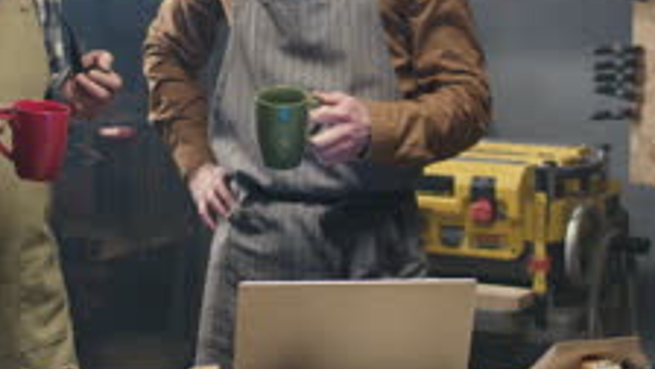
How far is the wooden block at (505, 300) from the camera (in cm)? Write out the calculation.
Endpoints: (476, 297), (534, 301)
Real span ≈ 12.8 cm
Span in the image = sqrt((534 - 476)^2 + (301 - 297)^2) = 58 px
Focal length ≈ 1540 px
Depth = focal length * real span / span in the image = 1540 * 12.8 / 58 = 339.9 cm
